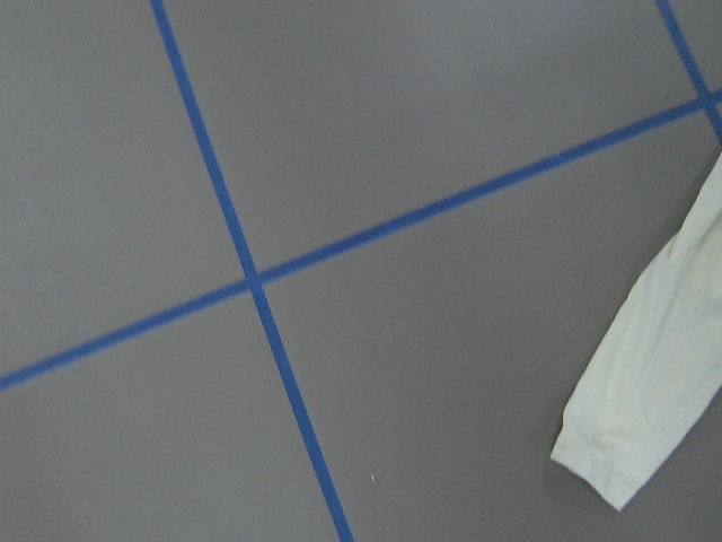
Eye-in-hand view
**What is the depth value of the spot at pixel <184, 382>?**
41.8 cm

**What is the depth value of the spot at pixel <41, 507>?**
40.9 cm

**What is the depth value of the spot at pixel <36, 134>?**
44.4 cm

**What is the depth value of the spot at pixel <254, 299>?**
42.4 cm

